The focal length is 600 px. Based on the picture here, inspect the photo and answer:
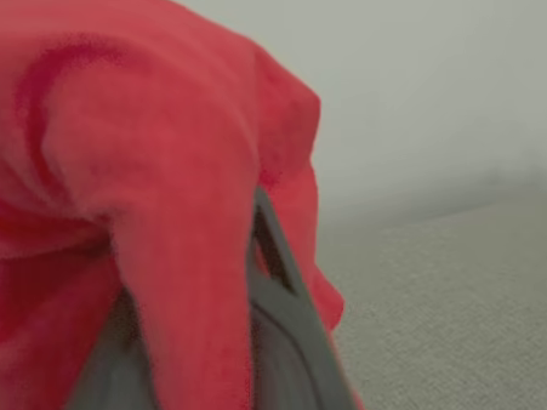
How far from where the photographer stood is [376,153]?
519 mm

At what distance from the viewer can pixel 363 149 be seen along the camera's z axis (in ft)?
1.659

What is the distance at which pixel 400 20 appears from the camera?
0.442 meters

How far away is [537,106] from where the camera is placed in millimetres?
623

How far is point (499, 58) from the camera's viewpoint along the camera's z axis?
1.762ft

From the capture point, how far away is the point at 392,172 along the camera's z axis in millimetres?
546

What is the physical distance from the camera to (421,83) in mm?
498

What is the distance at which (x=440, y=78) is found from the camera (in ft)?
1.668

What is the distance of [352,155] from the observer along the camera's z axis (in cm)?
50.2
